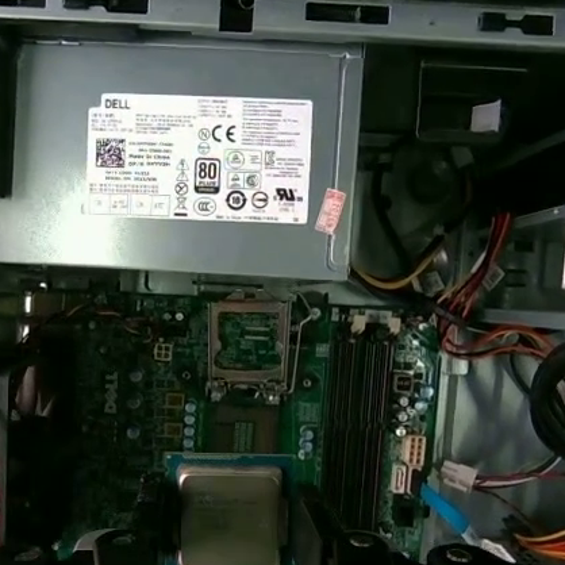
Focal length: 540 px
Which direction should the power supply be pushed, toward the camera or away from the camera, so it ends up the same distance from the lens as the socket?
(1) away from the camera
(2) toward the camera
1
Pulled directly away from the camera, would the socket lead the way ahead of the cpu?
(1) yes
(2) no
1
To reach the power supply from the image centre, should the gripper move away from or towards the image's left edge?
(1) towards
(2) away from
1
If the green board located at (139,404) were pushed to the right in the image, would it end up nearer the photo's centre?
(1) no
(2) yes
2
